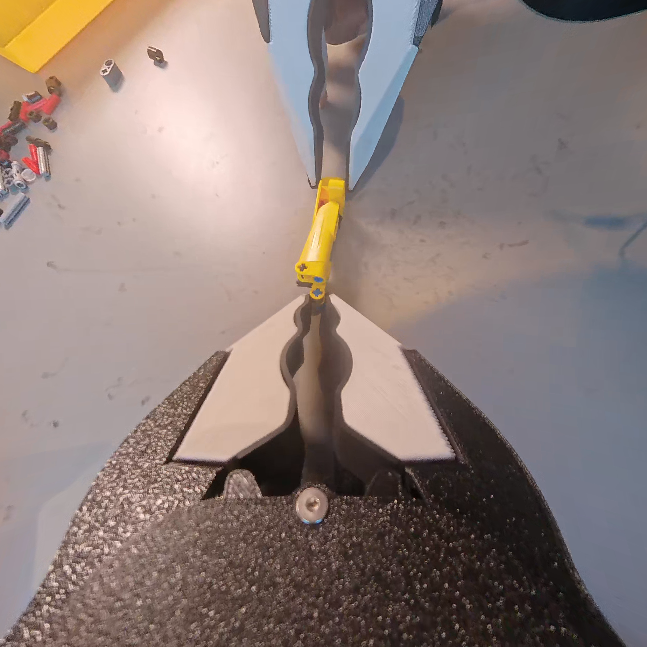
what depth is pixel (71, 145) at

I'd estimate 200 mm.

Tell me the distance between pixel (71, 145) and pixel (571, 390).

Just about 342 mm.

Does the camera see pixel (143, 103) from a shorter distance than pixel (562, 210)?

No

